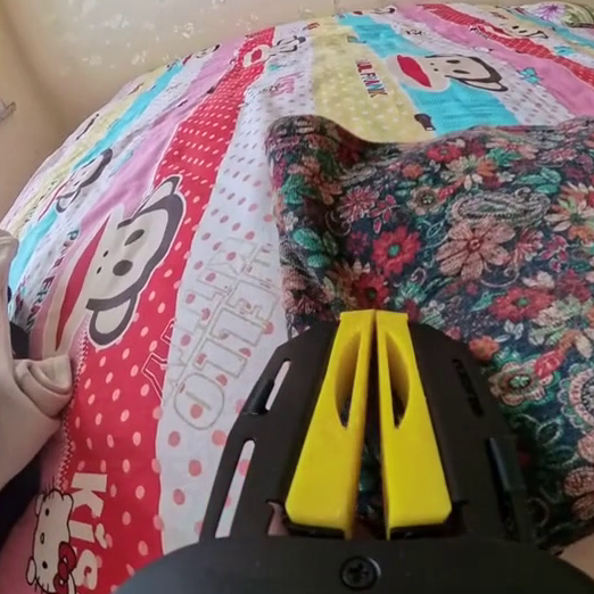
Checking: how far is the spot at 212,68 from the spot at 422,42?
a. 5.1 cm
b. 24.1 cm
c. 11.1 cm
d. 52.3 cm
d. 52.3 cm
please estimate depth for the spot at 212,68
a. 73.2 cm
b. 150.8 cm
a. 73.2 cm
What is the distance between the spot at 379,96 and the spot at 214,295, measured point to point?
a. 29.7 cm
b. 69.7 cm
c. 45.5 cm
a. 29.7 cm
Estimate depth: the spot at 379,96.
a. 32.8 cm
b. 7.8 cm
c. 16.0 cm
a. 32.8 cm
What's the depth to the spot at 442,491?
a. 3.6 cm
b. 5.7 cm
b. 5.7 cm
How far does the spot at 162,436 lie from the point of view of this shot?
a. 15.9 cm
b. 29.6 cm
a. 15.9 cm
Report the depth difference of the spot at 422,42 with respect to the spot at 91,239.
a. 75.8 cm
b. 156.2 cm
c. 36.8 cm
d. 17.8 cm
d. 17.8 cm
